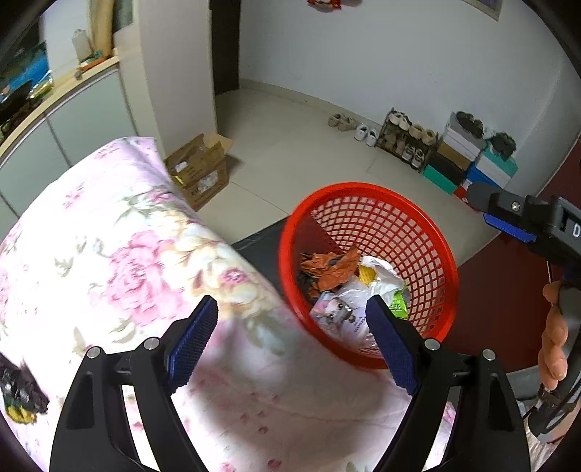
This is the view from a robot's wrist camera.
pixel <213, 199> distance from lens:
106.2 cm
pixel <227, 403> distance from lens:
11.4 cm
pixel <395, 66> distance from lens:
109.8 cm
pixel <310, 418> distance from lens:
11.4 cm
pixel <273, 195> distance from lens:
111.2 cm
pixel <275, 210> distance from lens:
106.5 cm
